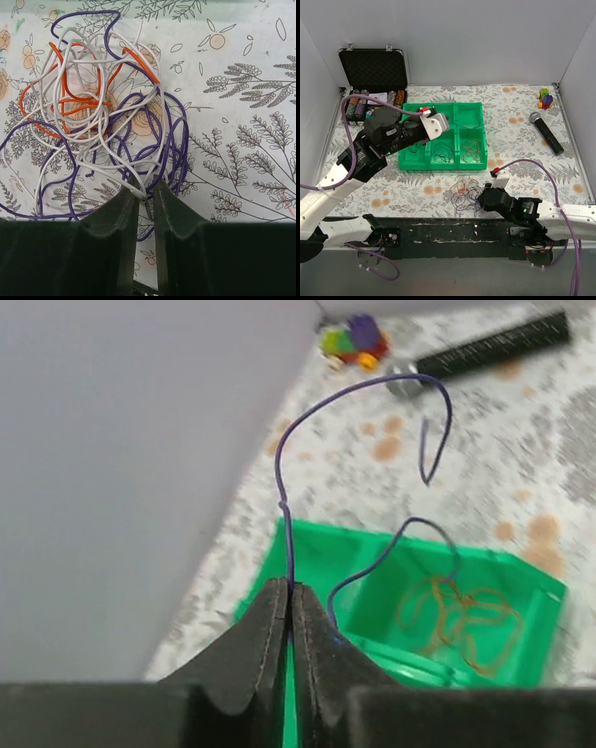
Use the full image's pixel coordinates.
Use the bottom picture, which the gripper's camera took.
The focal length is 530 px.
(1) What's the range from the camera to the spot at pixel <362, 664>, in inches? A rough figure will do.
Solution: Around 3 inches.
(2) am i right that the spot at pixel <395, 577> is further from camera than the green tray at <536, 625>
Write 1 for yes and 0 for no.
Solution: 1
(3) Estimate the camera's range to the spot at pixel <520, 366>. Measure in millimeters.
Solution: The camera is 654 millimeters from the spot at pixel <520, 366>.
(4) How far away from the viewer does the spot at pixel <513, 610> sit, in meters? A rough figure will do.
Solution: Somewhere near 0.51 meters.
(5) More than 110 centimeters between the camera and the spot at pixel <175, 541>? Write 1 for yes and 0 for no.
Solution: 0
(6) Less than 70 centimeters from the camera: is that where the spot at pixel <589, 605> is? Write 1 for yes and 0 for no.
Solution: 1
